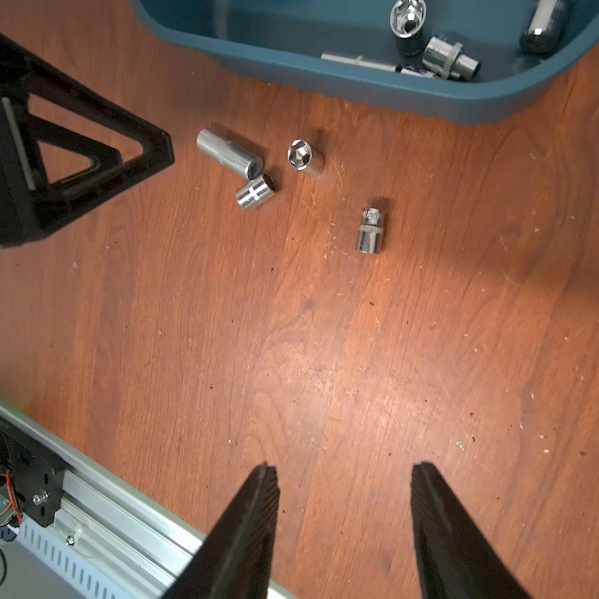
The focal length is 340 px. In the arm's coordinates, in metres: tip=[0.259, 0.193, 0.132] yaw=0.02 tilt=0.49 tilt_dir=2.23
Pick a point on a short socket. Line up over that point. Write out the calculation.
Short socket: at (307, 158)
Spot straight below the gripper: (412, 367)
Error right in the image ≈ -0.067 m
Error up in the image ≈ 0.122 m
Image right, in the arm's axes = (cos(yaw), sin(yaw)) = (cos(0.02), sin(0.02)) = (1.000, 0.020)
Image up, in the arm's axes = (-sin(yaw), cos(yaw)) = (-0.020, 1.000)
Move = error right × image right + error up × image up = -0.067 × (1.000, 0.020) + 0.122 × (-0.020, 1.000) = (-0.069, 0.121) m
Target = tip + move = (0.259, 0.193) + (-0.069, 0.121) = (0.190, 0.314) m
Length of the move = √((-0.069)² + 0.121²) = 0.139 m
Lined up before moving (within 0.02 m)? 0.139 ≥ 0.02, so no
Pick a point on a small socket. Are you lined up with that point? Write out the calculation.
Small socket: at (370, 229)
Spot straight below the gripper: (412, 367)
Error right in the image ≈ -0.023 m
Error up in the image ≈ 0.079 m
Image right, in the arm's axes = (cos(yaw), sin(yaw)) = (cos(0.02), sin(0.02)) = (1.000, 0.020)
Image up, in the arm's axes = (-sin(yaw), cos(yaw)) = (-0.020, 1.000)
Move = error right × image right + error up × image up = -0.023 × (1.000, 0.020) + 0.079 × (-0.020, 1.000) = (-0.025, 0.079) m
Target = tip + move = (0.259, 0.193) + (-0.025, 0.079) = (0.234, 0.272) m
Length of the move = √((-0.025)² + 0.079²) = 0.083 m
Lined up (within 0.02 m)? 0.083 ≥ 0.02, so no
